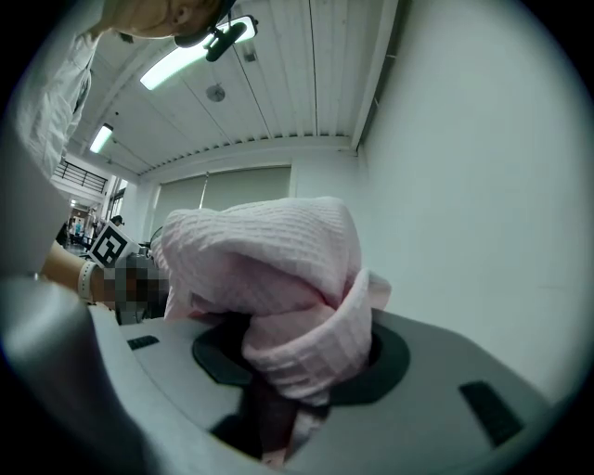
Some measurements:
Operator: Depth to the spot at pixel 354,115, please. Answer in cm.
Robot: 138.3 centimeters, roughly.
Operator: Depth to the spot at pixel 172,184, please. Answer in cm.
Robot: 243.2 centimeters, roughly.
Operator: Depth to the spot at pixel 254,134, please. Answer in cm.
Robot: 183.9 centimeters, roughly.
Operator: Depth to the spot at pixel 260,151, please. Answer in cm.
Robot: 194.9 centimeters, roughly.
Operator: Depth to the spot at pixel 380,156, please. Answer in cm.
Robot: 124.6 centimeters, roughly.
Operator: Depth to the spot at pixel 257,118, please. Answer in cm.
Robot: 153.2 centimeters, roughly.
